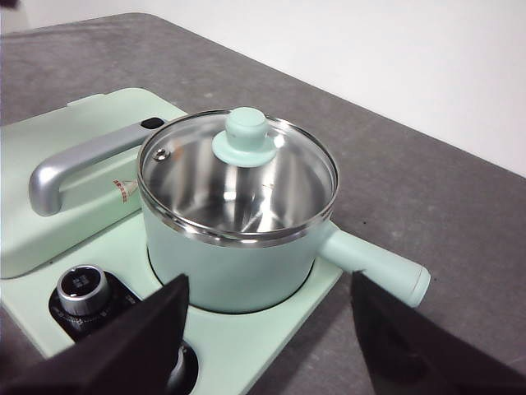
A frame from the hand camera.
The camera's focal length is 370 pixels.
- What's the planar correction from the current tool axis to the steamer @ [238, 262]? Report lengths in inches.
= left by 0.9, down by 2.4
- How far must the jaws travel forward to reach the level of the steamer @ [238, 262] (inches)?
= 4.5
